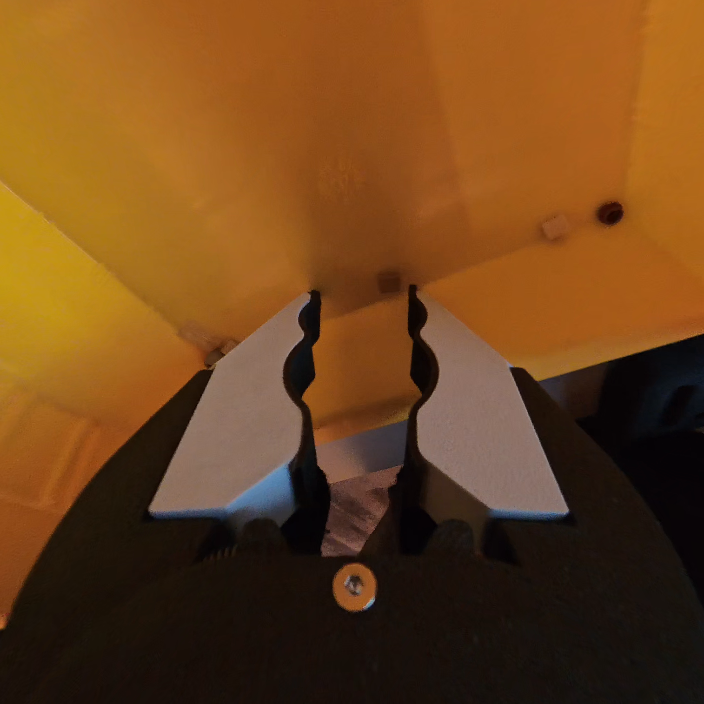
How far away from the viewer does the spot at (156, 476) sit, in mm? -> 72 mm
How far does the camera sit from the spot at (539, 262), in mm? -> 139 mm
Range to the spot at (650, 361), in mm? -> 188 mm
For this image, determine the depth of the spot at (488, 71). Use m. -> 0.097 m
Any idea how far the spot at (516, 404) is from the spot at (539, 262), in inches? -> 3.2 in
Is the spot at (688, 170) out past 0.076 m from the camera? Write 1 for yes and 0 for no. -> 1
